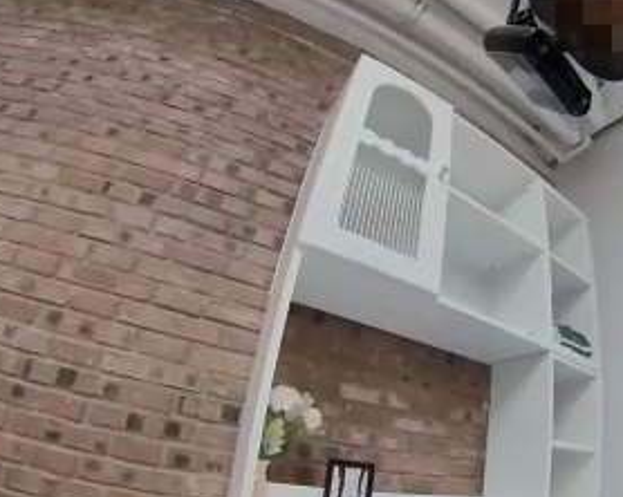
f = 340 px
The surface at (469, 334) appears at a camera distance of 805 mm.
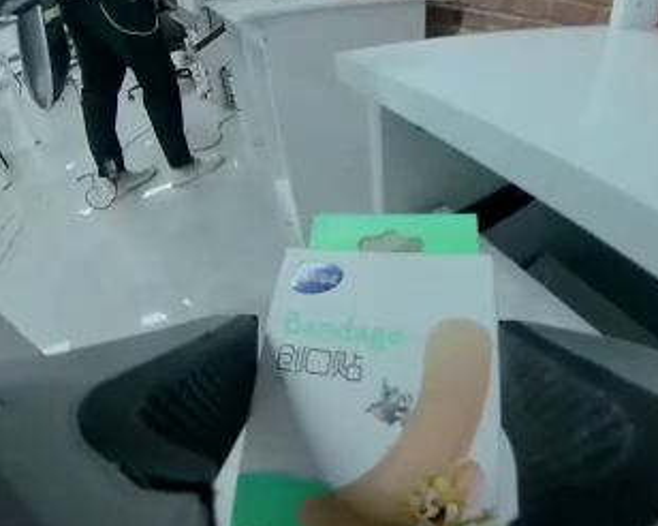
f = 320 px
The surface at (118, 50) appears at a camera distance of 924 mm.
